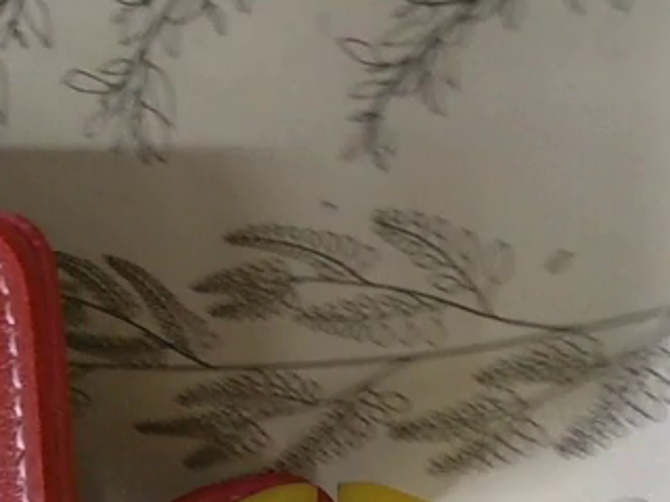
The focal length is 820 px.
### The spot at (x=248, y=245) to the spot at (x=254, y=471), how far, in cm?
3.1 centimeters

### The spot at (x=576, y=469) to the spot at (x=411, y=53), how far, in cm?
5.4 centimeters

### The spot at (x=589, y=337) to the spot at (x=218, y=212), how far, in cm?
4.6 centimeters

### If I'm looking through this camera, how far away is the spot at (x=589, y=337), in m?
0.097 meters

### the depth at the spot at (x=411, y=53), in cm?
9.2 centimeters

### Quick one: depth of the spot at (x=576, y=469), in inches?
4.0 inches

